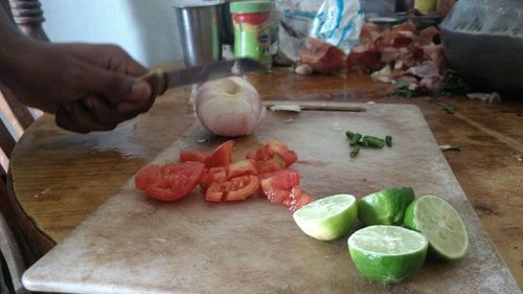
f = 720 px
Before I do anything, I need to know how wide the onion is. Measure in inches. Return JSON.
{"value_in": 2.7}

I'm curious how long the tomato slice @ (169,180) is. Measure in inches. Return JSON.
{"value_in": 2.1}

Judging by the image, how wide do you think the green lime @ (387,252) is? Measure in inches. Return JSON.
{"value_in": 2.0}

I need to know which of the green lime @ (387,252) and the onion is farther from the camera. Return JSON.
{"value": "onion"}

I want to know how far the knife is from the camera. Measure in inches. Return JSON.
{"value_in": 26.2}

